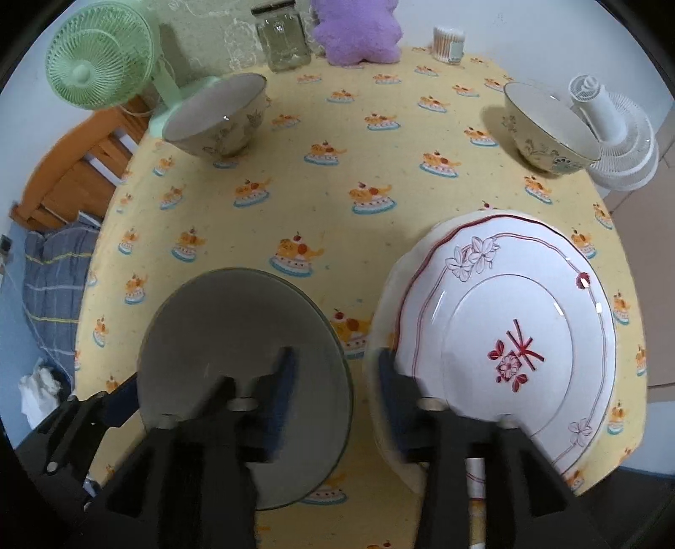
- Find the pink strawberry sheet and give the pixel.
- can't see any pink strawberry sheet
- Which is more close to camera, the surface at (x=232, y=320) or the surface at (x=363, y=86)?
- the surface at (x=232, y=320)
